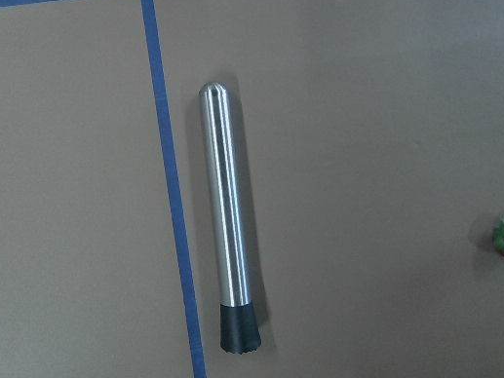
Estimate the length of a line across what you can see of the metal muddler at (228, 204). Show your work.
Physical size ≈ 21.0 cm
Edges: (218, 83), (241, 353)
Size in the image = √((241 - 218)² + (353 - 83)²) = 271 px
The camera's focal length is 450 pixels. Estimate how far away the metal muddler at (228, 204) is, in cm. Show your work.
Depth = focal length · physical size / size in the image = 450 · 21.0 / 271 = 34.9 cm
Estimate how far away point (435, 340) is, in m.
0.382
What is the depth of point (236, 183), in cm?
35.7
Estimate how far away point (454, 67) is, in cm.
37.9
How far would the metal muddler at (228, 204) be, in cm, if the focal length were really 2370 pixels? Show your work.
Depth = focal length · physical size / size in the image = 2370 · 21.0 / 271 = 183.7 cm
